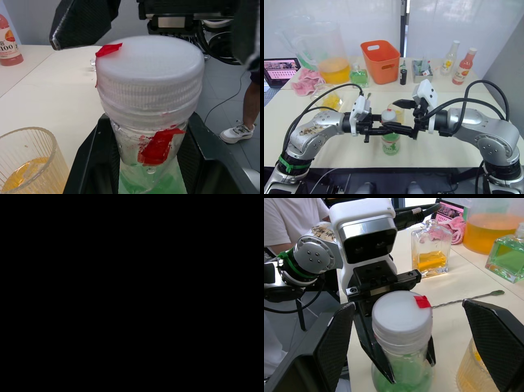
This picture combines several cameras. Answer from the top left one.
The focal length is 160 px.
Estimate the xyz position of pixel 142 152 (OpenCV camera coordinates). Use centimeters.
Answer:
(0.5, 2.1, 6.0)

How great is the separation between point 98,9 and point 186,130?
68 mm

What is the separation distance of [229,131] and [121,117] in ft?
4.303

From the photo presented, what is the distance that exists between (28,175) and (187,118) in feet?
0.631

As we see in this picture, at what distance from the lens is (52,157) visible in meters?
0.142

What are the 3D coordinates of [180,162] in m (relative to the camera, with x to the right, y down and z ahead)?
(0.023, 0.030, 0.070)

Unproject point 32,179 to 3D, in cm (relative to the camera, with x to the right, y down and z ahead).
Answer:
(-7.8, 6.8, 12.8)

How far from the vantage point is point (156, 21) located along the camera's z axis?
0.112m

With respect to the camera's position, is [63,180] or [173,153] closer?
[173,153]

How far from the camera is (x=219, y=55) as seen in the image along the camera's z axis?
0.684ft

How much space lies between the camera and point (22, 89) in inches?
15.11

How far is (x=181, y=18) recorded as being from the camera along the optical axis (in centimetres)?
10.4

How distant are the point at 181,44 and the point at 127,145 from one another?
45mm

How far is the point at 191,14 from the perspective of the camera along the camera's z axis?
9.9 cm

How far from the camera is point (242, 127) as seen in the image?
110.9 centimetres

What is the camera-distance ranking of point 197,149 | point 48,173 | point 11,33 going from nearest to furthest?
point 197,149 → point 48,173 → point 11,33

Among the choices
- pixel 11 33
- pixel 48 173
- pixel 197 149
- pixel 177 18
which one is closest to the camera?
pixel 197 149

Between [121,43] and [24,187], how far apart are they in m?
0.137

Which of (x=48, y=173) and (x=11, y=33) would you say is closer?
(x=48, y=173)

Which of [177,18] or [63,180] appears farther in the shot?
[63,180]

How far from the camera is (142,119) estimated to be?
0.052 meters

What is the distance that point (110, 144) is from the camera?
2.38 inches

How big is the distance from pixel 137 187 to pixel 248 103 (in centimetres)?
123.3
